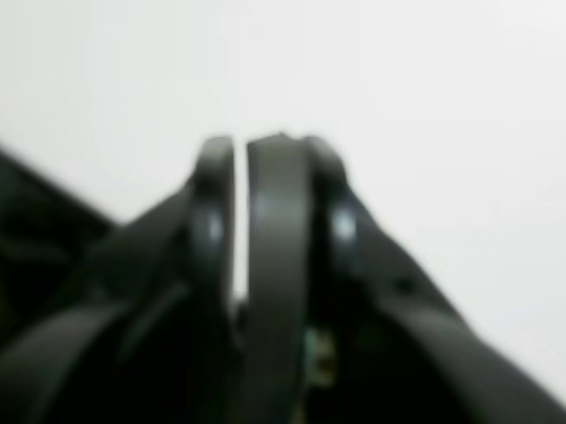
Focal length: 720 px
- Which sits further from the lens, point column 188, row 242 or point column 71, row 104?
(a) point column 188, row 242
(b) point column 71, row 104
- (b)
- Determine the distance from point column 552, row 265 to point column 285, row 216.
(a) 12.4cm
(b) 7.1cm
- (b)
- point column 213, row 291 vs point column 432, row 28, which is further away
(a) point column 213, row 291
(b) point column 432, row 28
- (b)
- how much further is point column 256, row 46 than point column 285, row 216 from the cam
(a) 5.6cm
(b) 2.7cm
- (a)
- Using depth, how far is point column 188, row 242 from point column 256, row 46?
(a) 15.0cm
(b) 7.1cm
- (b)
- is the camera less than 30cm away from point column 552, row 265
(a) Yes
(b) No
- (a)
